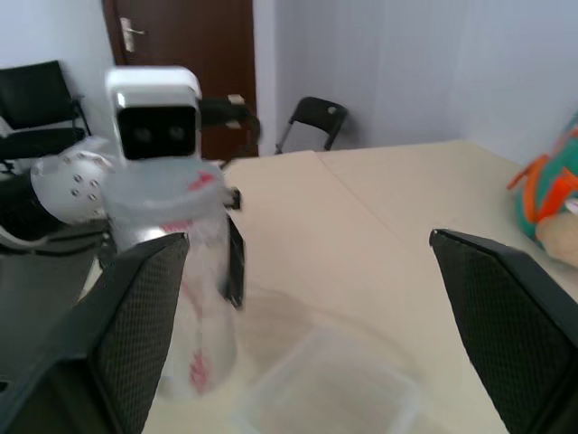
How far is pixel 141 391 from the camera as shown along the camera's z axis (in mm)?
69

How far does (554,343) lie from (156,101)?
0.593ft

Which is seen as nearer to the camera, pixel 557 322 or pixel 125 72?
pixel 557 322

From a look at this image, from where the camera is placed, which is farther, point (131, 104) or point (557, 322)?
point (131, 104)

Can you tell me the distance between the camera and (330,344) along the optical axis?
322 mm

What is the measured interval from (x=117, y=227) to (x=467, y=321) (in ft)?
0.478

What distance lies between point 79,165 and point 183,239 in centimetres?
20.3

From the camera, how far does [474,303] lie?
8.0 centimetres

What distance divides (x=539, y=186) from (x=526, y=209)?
1.37 inches

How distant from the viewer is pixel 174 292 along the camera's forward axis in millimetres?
93

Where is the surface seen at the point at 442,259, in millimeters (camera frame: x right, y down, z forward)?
(43, 12, 97)

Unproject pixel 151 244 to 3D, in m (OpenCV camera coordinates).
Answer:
(-0.033, 0.008, 0.090)

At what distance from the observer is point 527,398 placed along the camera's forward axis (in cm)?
6.4

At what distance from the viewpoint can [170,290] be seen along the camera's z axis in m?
0.088

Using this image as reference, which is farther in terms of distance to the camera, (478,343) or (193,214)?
(193,214)

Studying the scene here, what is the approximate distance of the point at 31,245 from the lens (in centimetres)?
29.1

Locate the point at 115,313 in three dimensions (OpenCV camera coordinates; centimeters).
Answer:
(-2.9, 1.7, 6.1)

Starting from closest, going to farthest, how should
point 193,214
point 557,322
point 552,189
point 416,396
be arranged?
point 557,322
point 193,214
point 416,396
point 552,189

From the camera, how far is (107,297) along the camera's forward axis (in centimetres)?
6.5

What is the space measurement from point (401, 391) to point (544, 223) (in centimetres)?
33.4

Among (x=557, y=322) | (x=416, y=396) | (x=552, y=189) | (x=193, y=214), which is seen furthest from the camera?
(x=552, y=189)

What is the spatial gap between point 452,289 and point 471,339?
0.014 meters

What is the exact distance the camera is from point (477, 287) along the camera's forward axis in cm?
7.9
